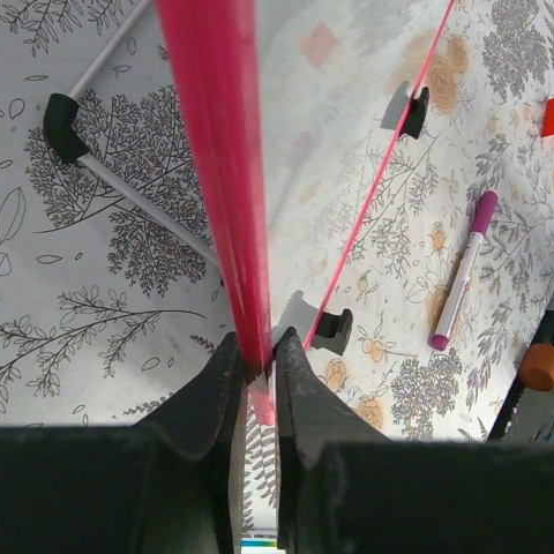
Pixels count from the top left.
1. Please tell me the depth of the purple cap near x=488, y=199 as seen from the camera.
15.2 inches
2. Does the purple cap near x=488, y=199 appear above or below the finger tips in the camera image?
Above
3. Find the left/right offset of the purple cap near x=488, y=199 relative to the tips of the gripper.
Right: 7.0 inches
